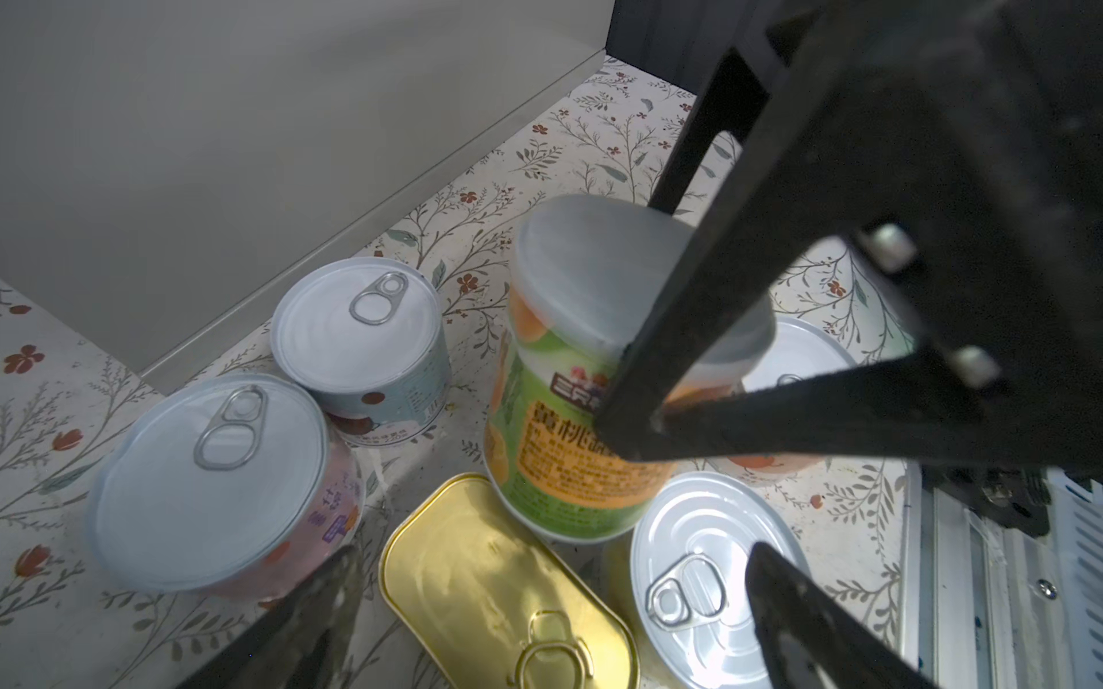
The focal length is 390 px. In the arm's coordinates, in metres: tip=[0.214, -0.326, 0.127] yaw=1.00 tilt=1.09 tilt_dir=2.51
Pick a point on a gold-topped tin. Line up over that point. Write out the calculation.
Gold-topped tin: pixel (496, 606)
Where the gripper would land: (527, 594)
Gap right in the image ≈ -0.011 m
Gap up in the image ≈ -0.003 m
Image right, in the arm's axes = (cos(yaw), sin(yaw)) = (cos(1.00), sin(1.00)) = (0.540, 0.841)
Image up, in the arm's axes = (-sin(yaw), cos(yaw)) = (-0.841, 0.540)
Move = gap right · image right + gap up · image up = -0.011 · (0.540, 0.841) + (-0.003) · (-0.841, 0.540) = (-0.003, -0.011) m
Target = tip + move = (0.214, -0.326) + (-0.003, -0.011) = (0.211, -0.337) m
Length of the move = √((-0.003)² + (-0.011)²) = 0.011 m
Already lined up (within 0.02 m)? 0.011 < 0.02, so yes
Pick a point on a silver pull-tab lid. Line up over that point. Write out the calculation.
Silver pull-tab lid: pixel (243, 410)
Where the gripper would land: (527, 594)
Gap right in the image ≈ -0.117 m
Gap up in the image ≈ 0.059 m
Image right, in the arm's axes = (cos(yaw), sin(yaw)) = (cos(1.00), sin(1.00)) = (0.540, 0.841)
Image up, in the arm's axes = (-sin(yaw), cos(yaw)) = (-0.841, 0.540)
Move = gap right · image right + gap up · image up = -0.117 · (0.540, 0.841) + 0.059 · (-0.841, 0.540) = (-0.113, -0.067) m
Target = tip + move = (0.214, -0.326) + (-0.113, -0.067) = (0.101, -0.393) m
Length of the move = √((-0.113)² + (-0.067)²) = 0.131 m
Already lined up (within 0.02 m)? 0.131 ≥ 0.02, so no
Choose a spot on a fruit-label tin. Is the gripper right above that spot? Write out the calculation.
Fruit-label tin: pixel (358, 328)
Where the gripper would land: (527, 594)
Gap right in the image ≈ -0.085 m
Gap up in the image ≈ 0.100 m
Image right, in the arm's axes = (cos(yaw), sin(yaw)) = (cos(1.00), sin(1.00)) = (0.540, 0.841)
Image up, in the arm's axes = (-sin(yaw), cos(yaw)) = (-0.841, 0.540)
Move = gap right · image right + gap up · image up = -0.085 · (0.540, 0.841) + 0.100 · (-0.841, 0.540) = (-0.130, -0.017) m
Target = tip + move = (0.214, -0.326) + (-0.130, -0.017) = (0.084, -0.343) m
Length of the move = √((-0.130)² + (-0.017)²) = 0.131 m
Lined up (within 0.02 m)? 0.131 ≥ 0.02, so no
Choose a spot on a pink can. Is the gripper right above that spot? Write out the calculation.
Pink can: pixel (227, 494)
Where the gripper would land: (527, 594)
Gap right in the image ≈ -0.111 m
Gap up in the image ≈ 0.029 m
Image right, in the arm's axes = (cos(yaw), sin(yaw)) = (cos(1.00), sin(1.00)) = (0.540, 0.841)
Image up, in the arm's axes = (-sin(yaw), cos(yaw)) = (-0.841, 0.540)
Move = gap right · image right + gap up · image up = -0.111 · (0.540, 0.841) + 0.029 · (-0.841, 0.540) = (-0.084, -0.078) m
Target = tip + move = (0.214, -0.326) + (-0.084, -0.078) = (0.130, -0.404) m
Length of the move = √((-0.084)² + (-0.078)²) = 0.115 m
Lined up (within 0.02 m)? 0.115 ≥ 0.02, so no
